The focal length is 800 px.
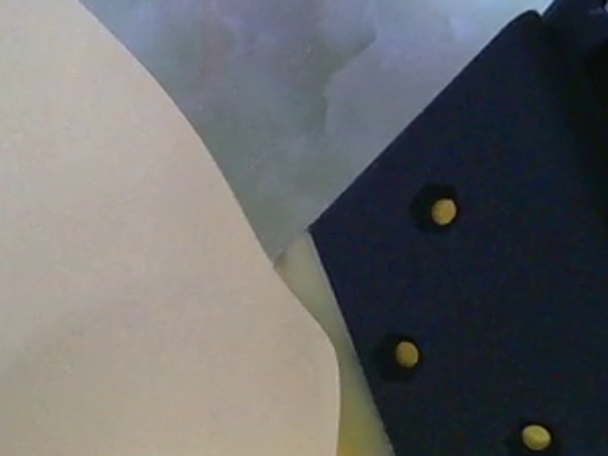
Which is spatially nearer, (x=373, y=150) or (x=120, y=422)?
(x=120, y=422)

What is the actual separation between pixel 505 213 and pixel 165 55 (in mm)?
84

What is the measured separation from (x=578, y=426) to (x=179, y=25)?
104 mm

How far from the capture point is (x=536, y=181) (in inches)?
3.32

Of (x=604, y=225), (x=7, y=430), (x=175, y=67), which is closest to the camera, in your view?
(x=604, y=225)

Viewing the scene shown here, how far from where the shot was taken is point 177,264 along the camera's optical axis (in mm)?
143

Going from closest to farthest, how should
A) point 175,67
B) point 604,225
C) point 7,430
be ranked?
point 604,225
point 7,430
point 175,67

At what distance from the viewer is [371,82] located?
165 millimetres

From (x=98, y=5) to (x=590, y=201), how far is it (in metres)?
0.10

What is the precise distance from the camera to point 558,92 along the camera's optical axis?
85 millimetres

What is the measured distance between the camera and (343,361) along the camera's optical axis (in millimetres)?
93

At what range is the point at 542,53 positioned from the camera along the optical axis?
87mm

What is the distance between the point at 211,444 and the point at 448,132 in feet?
0.25

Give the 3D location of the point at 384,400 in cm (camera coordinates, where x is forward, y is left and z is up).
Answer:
(9.1, -0.9, -2.0)

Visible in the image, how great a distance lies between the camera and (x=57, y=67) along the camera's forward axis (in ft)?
0.46

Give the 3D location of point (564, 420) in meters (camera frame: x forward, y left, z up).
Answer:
(0.082, -0.027, -0.020)

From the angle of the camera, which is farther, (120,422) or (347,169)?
(347,169)

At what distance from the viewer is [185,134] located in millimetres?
146

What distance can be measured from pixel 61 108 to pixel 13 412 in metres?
0.05

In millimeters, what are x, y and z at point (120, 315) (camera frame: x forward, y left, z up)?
(137, 32, -15)

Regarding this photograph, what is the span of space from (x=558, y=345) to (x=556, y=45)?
33 mm

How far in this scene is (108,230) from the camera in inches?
5.51

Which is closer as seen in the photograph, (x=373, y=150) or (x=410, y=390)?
(x=410, y=390)
